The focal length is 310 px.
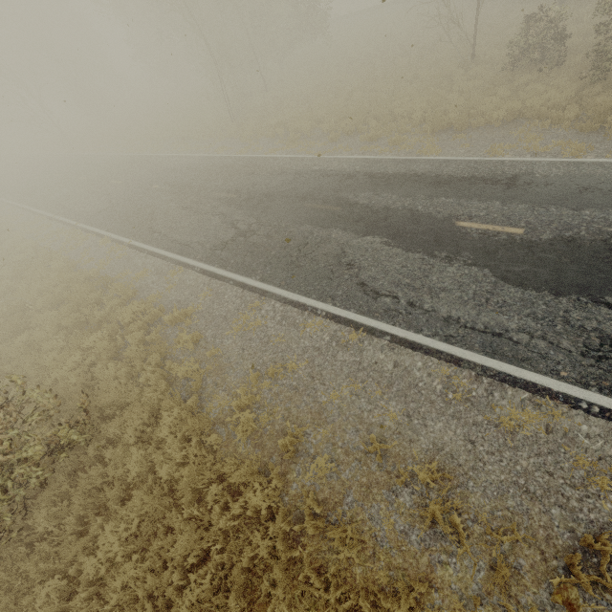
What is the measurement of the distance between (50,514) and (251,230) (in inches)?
336

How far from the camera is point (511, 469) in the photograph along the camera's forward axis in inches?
177

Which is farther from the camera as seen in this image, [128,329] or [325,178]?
[325,178]

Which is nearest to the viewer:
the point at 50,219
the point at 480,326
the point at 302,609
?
the point at 302,609

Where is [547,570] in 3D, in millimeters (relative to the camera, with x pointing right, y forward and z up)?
(2970, 3764, -3252)

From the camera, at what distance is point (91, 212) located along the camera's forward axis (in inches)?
634

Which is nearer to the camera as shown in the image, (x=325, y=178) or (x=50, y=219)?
(x=325, y=178)

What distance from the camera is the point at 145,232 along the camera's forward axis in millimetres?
12742

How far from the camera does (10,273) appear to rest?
13.3 metres

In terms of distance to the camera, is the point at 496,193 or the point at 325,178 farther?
the point at 325,178

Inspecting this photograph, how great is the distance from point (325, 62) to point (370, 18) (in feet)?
47.2

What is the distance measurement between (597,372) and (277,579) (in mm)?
5748

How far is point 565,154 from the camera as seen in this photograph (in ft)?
29.3

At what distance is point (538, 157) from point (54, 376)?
15.1 m

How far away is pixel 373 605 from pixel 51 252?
1653 cm

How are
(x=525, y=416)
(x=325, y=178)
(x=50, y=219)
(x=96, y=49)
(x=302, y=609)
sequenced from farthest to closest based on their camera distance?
(x=96, y=49) > (x=50, y=219) > (x=325, y=178) > (x=525, y=416) > (x=302, y=609)

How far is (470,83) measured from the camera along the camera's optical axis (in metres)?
13.5

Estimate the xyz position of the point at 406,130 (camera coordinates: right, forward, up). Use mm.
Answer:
(4222, 12805, 7343)

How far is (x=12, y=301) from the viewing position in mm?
11344

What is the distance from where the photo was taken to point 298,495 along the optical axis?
5.07 metres

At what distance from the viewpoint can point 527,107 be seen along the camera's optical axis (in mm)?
11703
